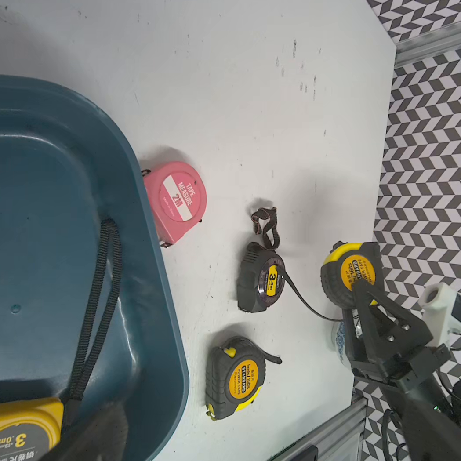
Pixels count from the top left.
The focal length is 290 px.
* **the small pink tape measure left/right of gripper:** Left
* **the small pink tape measure forward offset from the gripper tips along the approach axis:** 8 inches
